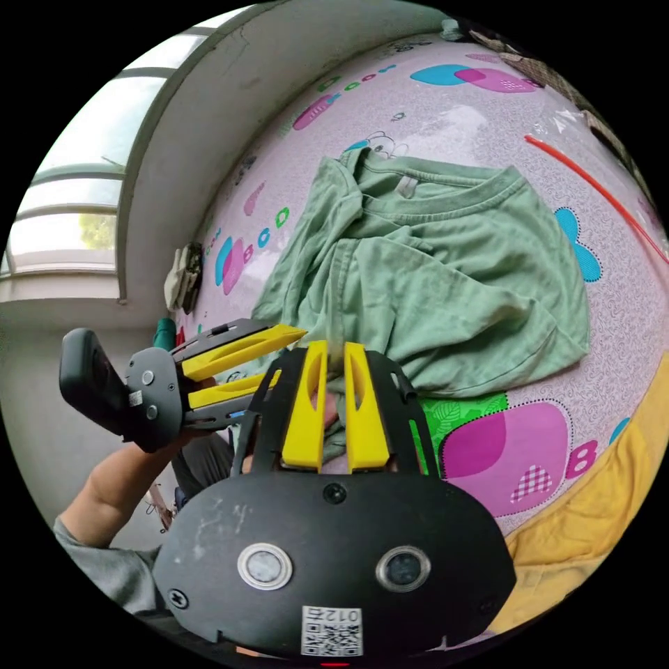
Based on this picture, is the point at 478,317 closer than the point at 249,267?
Yes

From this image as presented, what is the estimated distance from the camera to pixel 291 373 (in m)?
0.091

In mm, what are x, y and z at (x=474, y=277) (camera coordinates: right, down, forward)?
(135, -62, 156)

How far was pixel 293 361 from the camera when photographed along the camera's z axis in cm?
9.8

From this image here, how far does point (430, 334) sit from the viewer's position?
7.10 inches

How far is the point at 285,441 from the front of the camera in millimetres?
62

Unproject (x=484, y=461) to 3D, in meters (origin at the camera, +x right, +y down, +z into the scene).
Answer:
(0.156, 0.125, 0.146)

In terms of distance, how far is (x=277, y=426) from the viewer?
0.220ft

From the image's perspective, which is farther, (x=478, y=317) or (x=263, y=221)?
(x=263, y=221)

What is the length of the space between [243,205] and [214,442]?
720 mm

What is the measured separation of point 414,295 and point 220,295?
1.861ft

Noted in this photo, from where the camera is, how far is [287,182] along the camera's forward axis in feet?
1.130

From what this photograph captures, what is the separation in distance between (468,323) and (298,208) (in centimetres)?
34.3

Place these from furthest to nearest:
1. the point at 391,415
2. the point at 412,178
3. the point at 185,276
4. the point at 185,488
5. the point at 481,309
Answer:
the point at 185,276, the point at 185,488, the point at 412,178, the point at 481,309, the point at 391,415

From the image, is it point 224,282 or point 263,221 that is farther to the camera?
point 224,282

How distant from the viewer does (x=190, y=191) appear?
642 millimetres

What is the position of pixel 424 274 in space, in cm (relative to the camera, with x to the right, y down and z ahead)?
(9.3, -7.0, 18.7)

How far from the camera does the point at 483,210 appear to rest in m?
0.143

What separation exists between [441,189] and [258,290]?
0.364 m

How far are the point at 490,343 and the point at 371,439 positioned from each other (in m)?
0.161

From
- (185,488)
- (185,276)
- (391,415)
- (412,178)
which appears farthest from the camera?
(185,276)

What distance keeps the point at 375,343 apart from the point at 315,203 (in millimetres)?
247

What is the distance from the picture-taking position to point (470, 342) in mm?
162
